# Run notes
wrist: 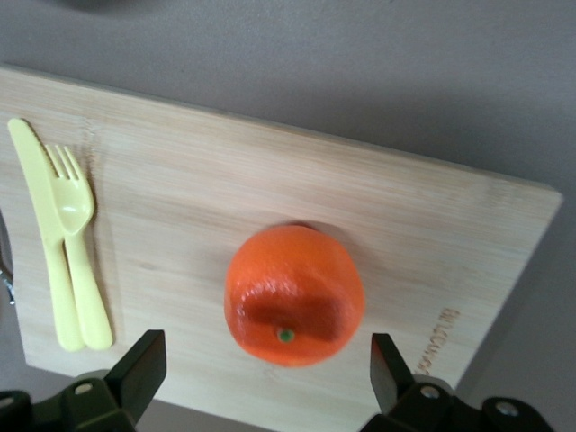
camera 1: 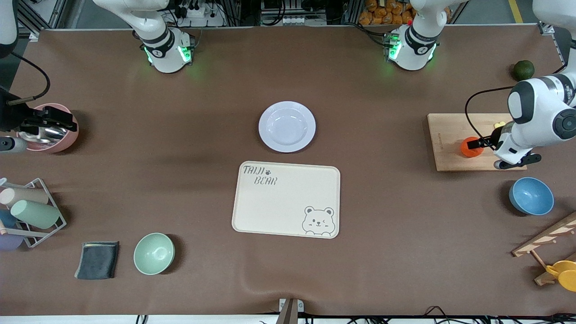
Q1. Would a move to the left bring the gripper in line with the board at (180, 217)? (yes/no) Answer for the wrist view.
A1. Yes.

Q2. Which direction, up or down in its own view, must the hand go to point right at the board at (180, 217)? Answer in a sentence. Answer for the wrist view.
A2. Aiming the end effector at the board at (180, 217) requires, in the camera image, a move up.

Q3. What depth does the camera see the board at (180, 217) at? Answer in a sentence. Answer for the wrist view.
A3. The board at (180, 217) has a depth from the camera of 0.215 m.

